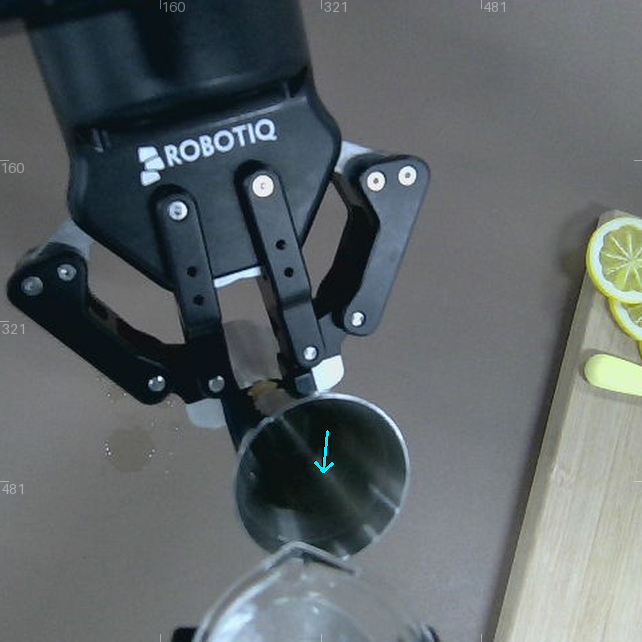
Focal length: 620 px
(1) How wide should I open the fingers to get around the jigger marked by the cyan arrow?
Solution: 46 mm
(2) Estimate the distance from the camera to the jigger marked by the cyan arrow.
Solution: 186 mm
